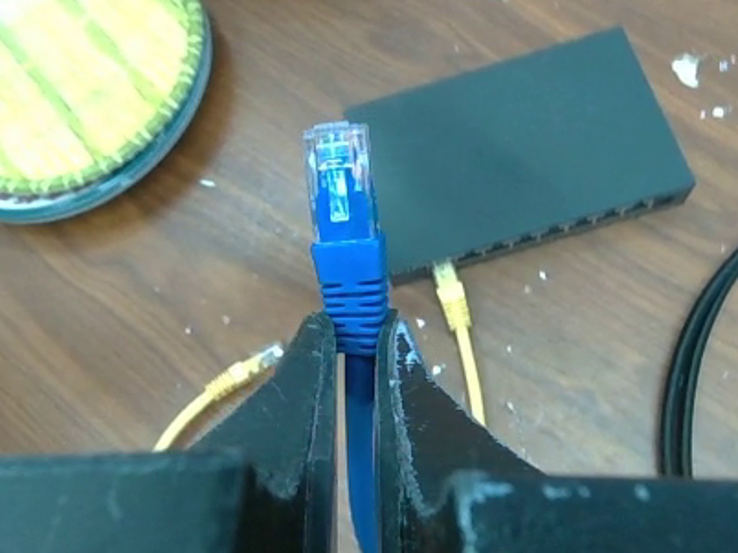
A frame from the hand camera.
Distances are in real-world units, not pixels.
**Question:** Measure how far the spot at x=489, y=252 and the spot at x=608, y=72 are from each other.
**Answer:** Roughly 4.5 inches.

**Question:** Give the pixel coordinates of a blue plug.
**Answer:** x=336, y=186

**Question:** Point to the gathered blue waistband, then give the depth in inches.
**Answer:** Not in this picture.

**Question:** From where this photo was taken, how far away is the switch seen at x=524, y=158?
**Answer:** Roughly 14.5 inches.

